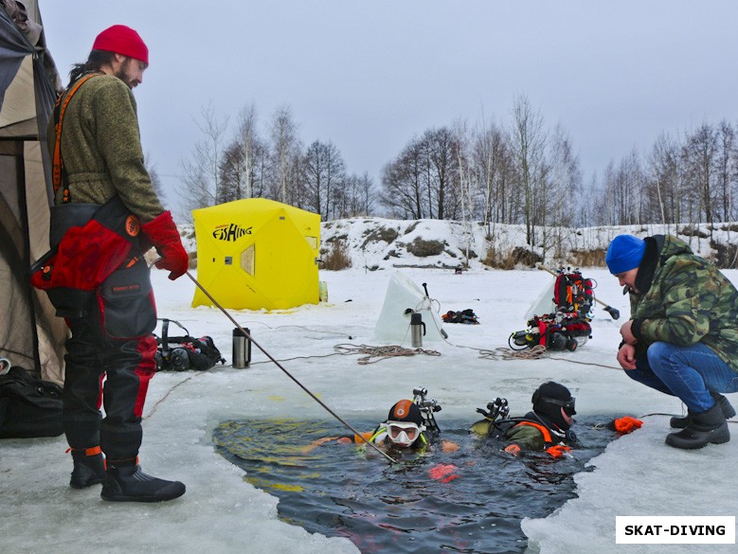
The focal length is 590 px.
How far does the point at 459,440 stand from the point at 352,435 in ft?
2.16

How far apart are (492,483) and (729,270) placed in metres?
19.9

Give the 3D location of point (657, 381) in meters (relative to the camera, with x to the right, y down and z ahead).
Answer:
(1.73, 0.62, 3.53)

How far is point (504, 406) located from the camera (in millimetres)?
3647

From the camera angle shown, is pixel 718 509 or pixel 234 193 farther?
pixel 234 193

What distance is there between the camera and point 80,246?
2317 millimetres

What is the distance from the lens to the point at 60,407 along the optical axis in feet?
11.4

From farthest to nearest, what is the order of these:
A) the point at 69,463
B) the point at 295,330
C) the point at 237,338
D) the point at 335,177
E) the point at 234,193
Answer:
the point at 335,177, the point at 234,193, the point at 295,330, the point at 237,338, the point at 69,463

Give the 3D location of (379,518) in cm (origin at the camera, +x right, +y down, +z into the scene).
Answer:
(4, 100, 244)

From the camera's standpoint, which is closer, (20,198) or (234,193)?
(20,198)

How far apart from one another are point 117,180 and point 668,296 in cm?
282

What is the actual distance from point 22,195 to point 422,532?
3.59 metres

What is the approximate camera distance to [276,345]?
7.49m

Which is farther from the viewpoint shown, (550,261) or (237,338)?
(550,261)

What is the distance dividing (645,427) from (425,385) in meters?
1.89

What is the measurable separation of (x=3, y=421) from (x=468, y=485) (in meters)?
2.60

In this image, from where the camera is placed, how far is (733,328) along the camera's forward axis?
3.19m

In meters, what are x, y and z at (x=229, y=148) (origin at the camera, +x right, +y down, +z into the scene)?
(-8.20, -7.59, 34.66)

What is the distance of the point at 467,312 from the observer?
389 inches

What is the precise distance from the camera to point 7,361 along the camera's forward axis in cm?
329

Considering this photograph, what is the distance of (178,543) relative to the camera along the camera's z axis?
2086 millimetres

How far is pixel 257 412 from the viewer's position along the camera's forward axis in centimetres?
420

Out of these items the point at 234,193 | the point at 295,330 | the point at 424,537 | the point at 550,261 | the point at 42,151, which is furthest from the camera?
the point at 234,193
